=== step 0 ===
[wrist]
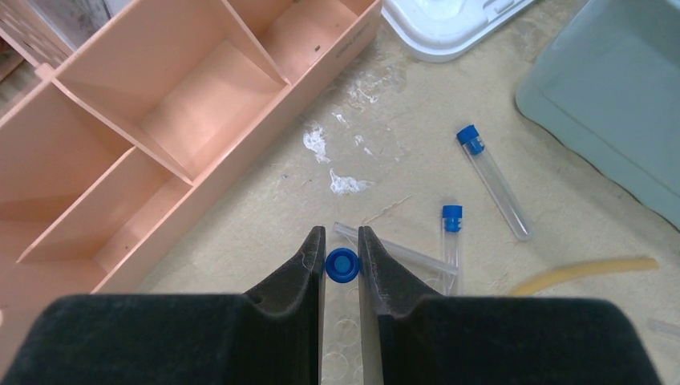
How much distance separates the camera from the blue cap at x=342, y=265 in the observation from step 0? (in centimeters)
12.3
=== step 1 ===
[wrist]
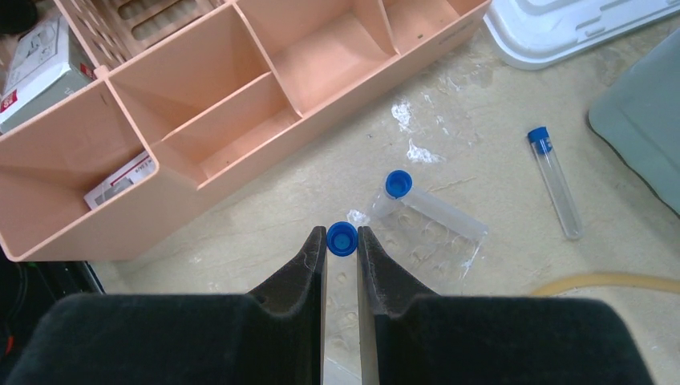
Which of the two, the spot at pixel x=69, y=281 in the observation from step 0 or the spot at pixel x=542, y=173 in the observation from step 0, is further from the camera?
spot at pixel x=542, y=173 in the observation from step 0
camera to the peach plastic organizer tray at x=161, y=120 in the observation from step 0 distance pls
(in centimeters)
21.0
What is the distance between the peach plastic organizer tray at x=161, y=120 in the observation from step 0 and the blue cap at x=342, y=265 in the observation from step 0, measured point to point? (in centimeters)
15.7
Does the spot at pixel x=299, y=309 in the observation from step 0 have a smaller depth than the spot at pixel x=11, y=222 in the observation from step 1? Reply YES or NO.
YES
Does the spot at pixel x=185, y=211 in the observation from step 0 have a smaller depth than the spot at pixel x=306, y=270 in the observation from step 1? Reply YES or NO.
NO
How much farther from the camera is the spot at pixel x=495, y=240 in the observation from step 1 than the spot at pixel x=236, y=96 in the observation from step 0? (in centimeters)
3.9
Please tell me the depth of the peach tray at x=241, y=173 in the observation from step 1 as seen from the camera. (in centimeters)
23.7
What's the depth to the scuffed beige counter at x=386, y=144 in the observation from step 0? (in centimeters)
24.0
